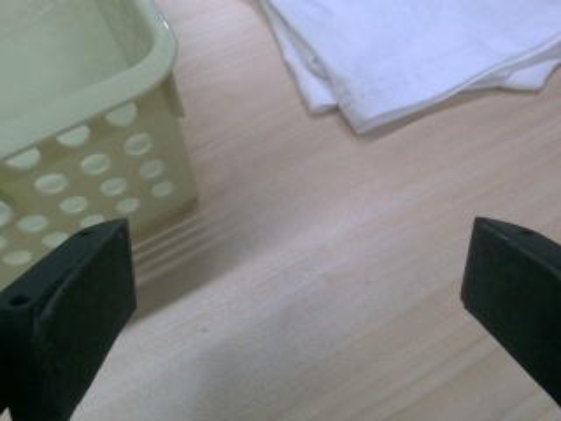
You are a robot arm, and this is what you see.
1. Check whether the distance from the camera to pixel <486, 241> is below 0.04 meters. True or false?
false
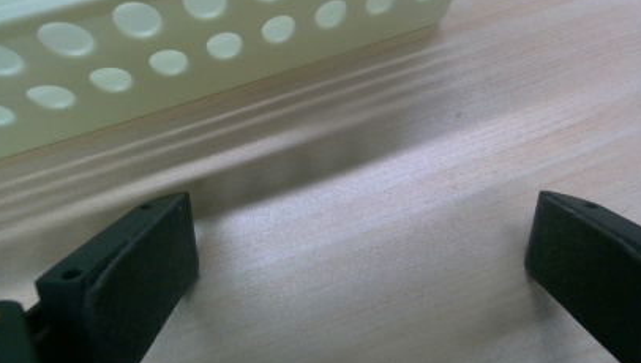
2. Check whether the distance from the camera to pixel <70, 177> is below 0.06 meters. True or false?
false
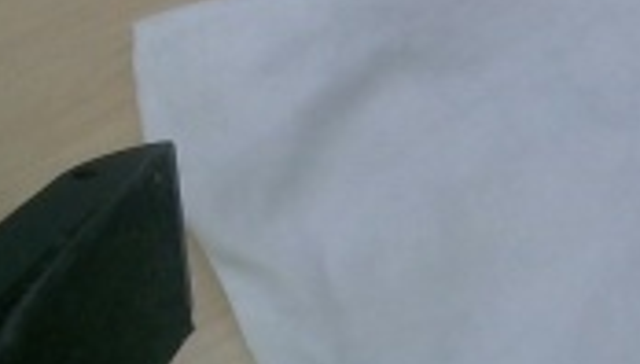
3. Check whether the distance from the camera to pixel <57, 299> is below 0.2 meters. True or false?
true
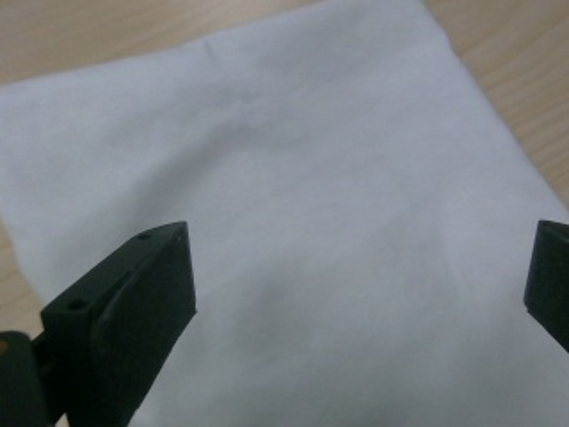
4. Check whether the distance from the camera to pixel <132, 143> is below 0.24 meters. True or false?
true
